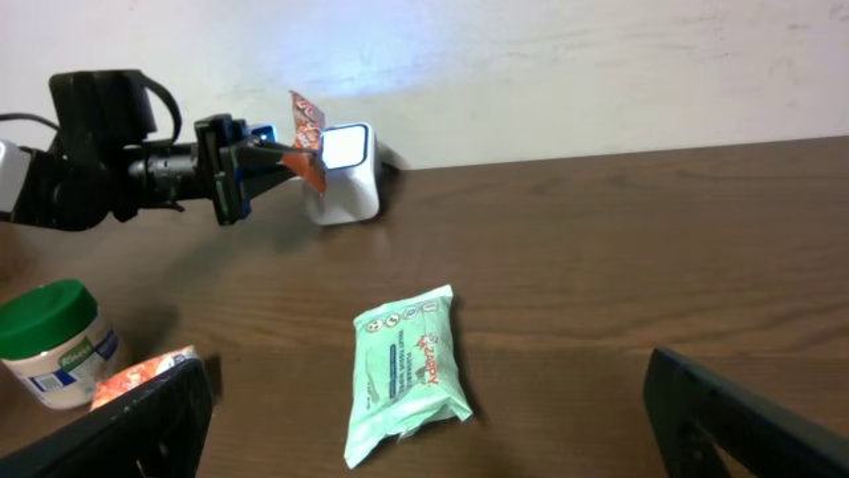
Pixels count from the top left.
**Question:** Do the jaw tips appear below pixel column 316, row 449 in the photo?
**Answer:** No.

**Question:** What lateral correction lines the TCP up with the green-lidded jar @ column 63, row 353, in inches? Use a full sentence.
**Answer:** The left/right gap between the gripper fingers and the green-lidded jar @ column 63, row 353 measures 10.4 inches to the left.

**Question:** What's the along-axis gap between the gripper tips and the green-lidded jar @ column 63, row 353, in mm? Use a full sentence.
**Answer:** The approach depth from the fingertips to the green-lidded jar @ column 63, row 353 is about 177 millimeters.

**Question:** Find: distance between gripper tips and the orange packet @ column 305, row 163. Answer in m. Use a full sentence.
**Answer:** Measured from the fingertips, the orange packet @ column 305, row 163 is 0.354 meters away.

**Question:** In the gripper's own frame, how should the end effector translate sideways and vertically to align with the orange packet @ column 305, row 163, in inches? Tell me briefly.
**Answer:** It's 4.4 inches to the left and 1.4 inches down.

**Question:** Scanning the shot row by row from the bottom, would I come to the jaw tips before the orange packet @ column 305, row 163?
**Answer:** Yes.

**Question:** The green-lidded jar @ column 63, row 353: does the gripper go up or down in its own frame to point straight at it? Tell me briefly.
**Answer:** The gripper should go down.

